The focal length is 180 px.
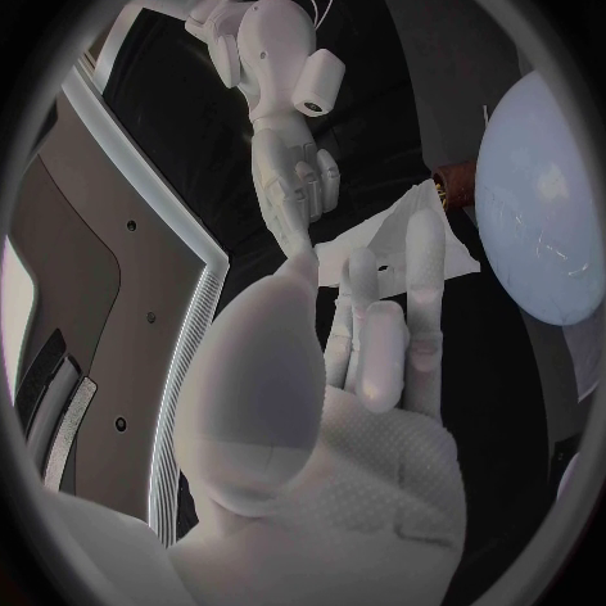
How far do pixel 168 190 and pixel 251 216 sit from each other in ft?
2.381

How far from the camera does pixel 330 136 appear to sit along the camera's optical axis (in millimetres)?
922

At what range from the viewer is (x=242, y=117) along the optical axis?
75.4 cm

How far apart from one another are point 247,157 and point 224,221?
51.9 cm

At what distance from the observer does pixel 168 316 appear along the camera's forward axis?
1.011 m

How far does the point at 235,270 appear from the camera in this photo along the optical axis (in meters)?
1.413

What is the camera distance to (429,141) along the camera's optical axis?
0.369 meters

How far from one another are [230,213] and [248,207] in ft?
0.572

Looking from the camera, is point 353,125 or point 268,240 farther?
point 268,240

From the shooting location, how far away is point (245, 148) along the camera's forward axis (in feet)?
2.906

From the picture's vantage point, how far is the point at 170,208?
3.487 feet

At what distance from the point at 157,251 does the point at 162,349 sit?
557mm

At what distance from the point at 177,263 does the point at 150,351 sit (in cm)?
54.5

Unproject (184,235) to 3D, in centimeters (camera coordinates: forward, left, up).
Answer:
(117.0, 95.0, 43.3)

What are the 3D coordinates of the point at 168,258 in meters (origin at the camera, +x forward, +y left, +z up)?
(1.047, 0.986, 0.262)

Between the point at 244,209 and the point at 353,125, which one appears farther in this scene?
the point at 244,209

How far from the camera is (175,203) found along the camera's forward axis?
1100 mm

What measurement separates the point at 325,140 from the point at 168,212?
1224 millimetres

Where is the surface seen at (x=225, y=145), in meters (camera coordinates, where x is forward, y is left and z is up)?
(0.866, 0.490, 0.791)

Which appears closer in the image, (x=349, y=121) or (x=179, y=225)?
(x=349, y=121)

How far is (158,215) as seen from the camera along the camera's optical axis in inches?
38.56
